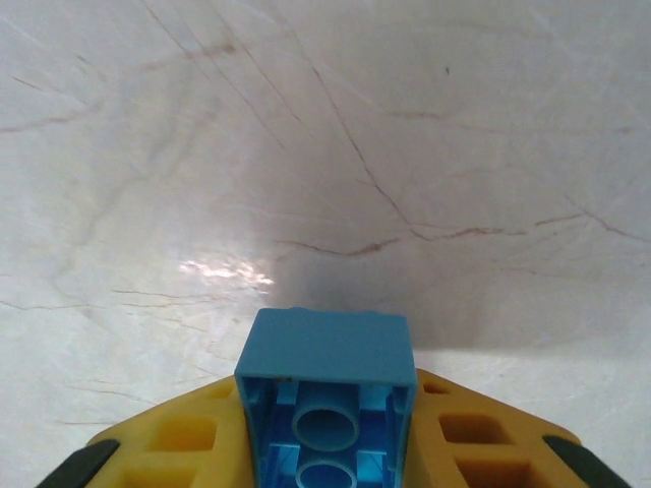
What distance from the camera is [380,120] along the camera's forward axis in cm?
8.4

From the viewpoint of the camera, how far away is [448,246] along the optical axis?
9.2cm

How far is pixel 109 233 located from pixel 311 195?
57mm

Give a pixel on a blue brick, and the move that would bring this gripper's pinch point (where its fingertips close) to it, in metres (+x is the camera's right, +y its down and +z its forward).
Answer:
(326, 356), offset (-0.001, -0.015, -0.021)

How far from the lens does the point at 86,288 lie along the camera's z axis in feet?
0.383

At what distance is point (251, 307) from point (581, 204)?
82 mm

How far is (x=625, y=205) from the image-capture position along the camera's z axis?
82mm

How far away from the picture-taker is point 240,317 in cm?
11.1

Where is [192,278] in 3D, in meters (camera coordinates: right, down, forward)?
(-0.035, 0.009, 0.109)

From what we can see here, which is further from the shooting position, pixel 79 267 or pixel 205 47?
pixel 79 267

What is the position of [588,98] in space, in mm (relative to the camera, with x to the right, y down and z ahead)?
(51, -28, 75)

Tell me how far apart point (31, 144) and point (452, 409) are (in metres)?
0.115

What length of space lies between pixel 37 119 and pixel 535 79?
0.113 metres

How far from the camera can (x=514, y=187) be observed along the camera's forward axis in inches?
3.32

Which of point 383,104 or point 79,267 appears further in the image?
point 79,267

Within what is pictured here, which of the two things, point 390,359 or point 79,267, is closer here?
point 390,359

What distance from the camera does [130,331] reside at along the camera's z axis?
0.397 ft

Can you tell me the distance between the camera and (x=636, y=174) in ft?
0.260
